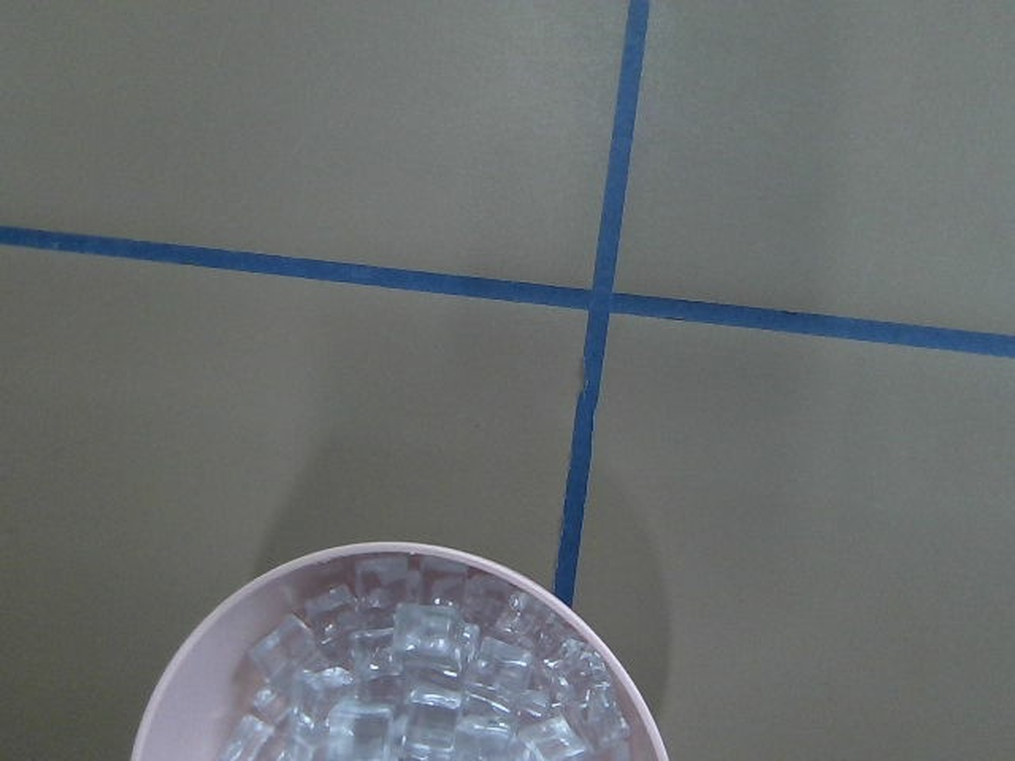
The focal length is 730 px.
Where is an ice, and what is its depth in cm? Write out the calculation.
Pixel: (498, 674)
Edge pixels: (485, 714), (508, 645)
Size in pixels = sqrt((508 - 485)^2 + (714 - 645)^2) = 73 px
Physical size ≈ 2.8 cm
Distance = focal length * physical size / size in pixels = 730 * 2.8 / 73 = 28.0 cm
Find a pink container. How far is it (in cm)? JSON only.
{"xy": [195, 706], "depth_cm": 29.5}
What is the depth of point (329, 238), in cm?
37.6
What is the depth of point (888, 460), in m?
0.342
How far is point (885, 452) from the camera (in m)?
0.342
